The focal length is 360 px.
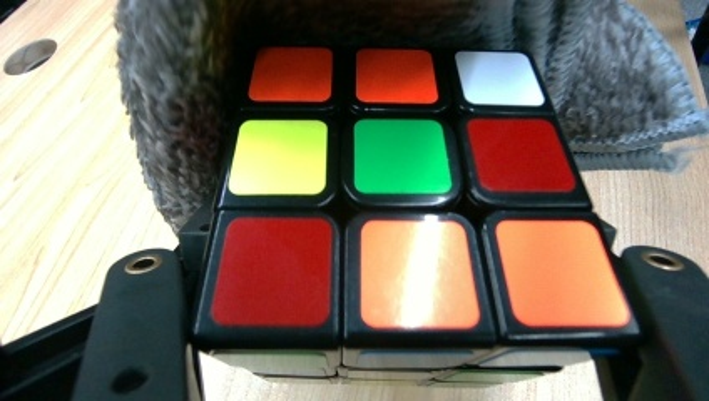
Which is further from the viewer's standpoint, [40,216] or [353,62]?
[40,216]

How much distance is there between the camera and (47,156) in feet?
0.845

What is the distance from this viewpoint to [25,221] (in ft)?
0.750

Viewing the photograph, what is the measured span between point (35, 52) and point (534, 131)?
44.0cm

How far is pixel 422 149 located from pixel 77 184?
0.256 m

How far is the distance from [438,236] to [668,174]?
0.182 m

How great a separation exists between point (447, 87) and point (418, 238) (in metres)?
0.039

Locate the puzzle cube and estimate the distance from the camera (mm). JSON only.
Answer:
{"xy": [402, 192], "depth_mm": 69}

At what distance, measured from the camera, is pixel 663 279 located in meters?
0.063

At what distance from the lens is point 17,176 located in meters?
0.252

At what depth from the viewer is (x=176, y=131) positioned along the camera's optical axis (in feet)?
0.289

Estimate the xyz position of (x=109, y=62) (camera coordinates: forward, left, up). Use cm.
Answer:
(30.6, 20.9, 11.8)

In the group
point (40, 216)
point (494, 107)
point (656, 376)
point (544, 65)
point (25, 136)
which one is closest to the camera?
point (656, 376)

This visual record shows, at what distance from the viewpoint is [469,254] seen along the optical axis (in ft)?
0.204

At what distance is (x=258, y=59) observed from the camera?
8.6 centimetres

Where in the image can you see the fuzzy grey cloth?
[602,76]

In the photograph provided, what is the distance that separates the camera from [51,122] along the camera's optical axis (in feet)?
0.907

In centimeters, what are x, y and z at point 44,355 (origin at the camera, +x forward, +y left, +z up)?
(6.4, 5.5, -2.7)

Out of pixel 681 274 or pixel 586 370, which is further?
pixel 586 370
